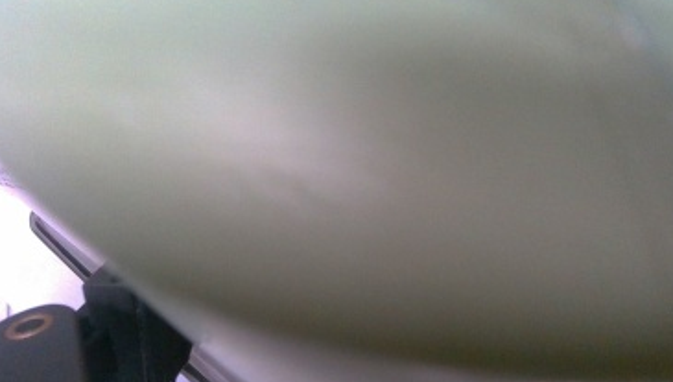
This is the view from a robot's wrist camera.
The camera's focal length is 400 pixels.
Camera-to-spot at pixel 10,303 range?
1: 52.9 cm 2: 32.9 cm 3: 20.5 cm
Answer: 3
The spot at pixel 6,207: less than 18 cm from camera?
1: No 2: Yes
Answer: 1
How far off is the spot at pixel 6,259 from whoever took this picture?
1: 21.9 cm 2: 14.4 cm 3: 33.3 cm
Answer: 1
